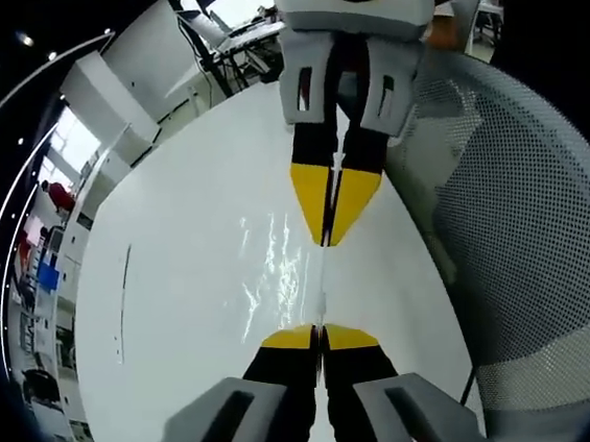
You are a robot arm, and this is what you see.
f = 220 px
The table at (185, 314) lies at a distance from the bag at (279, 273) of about 6.7 in.
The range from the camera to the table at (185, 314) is 11.2 in.
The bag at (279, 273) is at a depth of 10.2 in.
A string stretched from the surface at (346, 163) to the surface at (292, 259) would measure 6.4 in.
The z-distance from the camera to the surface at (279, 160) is 14.2 in.
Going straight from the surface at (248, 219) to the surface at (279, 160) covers 4.5 in.
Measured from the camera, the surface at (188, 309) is 11.3 in away.
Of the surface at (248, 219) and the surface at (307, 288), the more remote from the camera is the surface at (248, 219).
